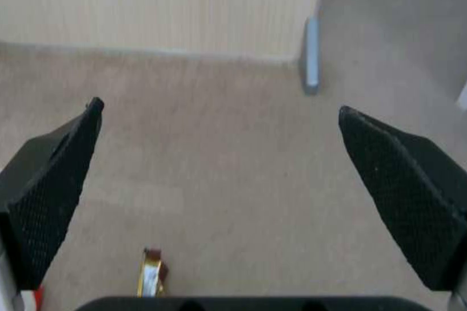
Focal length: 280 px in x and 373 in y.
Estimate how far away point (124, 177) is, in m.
0.587
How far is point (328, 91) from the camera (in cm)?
78.6
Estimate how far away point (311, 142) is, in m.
0.655
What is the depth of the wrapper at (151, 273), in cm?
43.1
